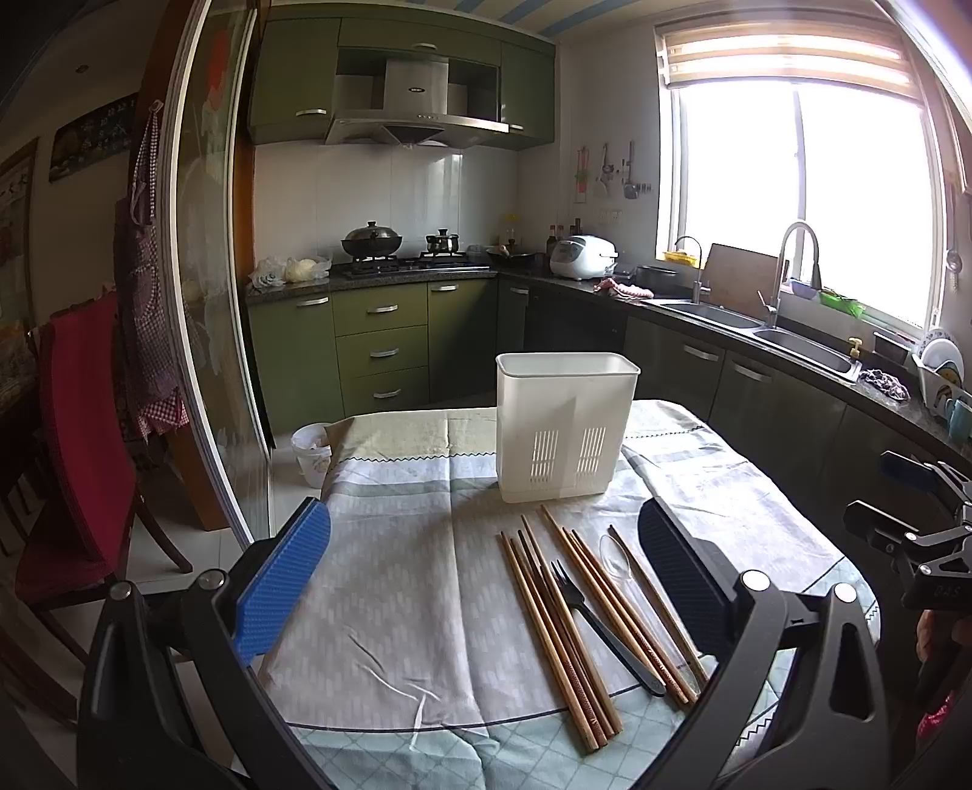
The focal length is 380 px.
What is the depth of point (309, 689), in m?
0.195
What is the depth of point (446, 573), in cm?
31.9
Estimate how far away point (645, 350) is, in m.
1.182
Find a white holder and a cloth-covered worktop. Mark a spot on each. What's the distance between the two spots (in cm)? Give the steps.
White holder: at (565, 426), depth: about 37.2 cm
Cloth-covered worktop: at (389, 547), depth: about 34.5 cm
Offset in the image plane: about 21.4 cm
Depth offset = 37.2 - 34.5 = 2.7 cm
Distance = sqrt(offset in the image plane^2 + depth offset^2) = sqrt(21.4^2 + 2.7^2) = 21.6 cm
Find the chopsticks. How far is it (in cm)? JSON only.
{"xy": [547, 632], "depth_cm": 25.7}
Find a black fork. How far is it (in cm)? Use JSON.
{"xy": [599, 623], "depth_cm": 26.4}
